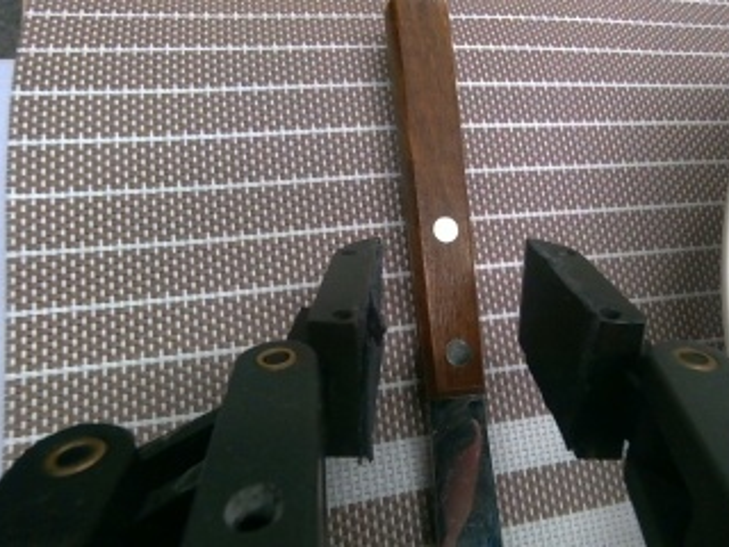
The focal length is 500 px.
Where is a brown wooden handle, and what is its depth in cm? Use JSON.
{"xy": [452, 361], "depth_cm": 10.6}
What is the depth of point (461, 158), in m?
0.116
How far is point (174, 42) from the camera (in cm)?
12.4
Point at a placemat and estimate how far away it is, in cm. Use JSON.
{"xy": [203, 158], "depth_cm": 11.8}
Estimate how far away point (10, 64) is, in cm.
11.6
